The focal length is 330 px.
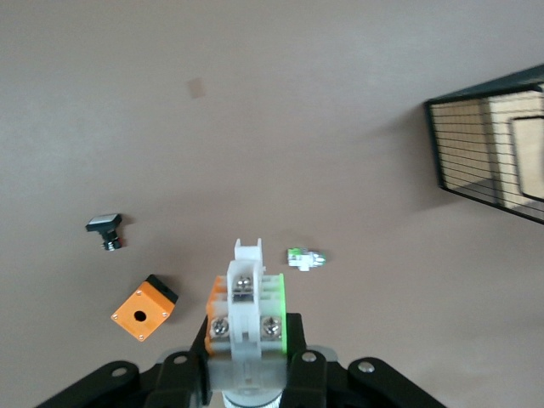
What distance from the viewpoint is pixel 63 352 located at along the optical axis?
0.656 m

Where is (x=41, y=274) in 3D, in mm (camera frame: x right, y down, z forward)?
(-439, 127, 614)

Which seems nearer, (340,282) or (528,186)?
(528,186)

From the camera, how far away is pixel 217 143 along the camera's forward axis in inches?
22.07

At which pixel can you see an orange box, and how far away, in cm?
(144,308), 56.4 cm

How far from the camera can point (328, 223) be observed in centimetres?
60.1

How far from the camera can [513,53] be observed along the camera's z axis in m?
0.536

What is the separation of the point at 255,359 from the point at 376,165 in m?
0.506

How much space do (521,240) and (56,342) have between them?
92.7 cm

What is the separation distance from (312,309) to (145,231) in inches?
13.75

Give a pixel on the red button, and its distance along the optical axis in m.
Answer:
[105, 227], 0.560 m

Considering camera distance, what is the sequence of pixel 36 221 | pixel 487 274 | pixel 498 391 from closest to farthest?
pixel 36 221 → pixel 487 274 → pixel 498 391

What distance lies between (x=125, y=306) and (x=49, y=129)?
325 millimetres

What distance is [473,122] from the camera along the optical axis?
463 mm

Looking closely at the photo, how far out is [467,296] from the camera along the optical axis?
2.119ft

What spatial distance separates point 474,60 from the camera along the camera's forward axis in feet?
1.762

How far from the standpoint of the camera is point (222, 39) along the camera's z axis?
1.707 feet

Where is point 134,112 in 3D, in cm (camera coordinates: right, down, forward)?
(-23.3, -15.8, 54.5)

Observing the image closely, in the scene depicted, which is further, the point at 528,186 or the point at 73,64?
the point at 73,64
